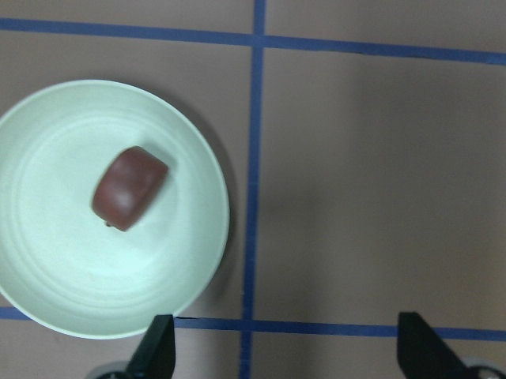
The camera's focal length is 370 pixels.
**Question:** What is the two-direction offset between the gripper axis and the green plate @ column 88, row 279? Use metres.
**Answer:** 0.152 left, then 0.033 down

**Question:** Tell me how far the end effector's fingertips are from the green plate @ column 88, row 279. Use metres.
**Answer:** 0.213

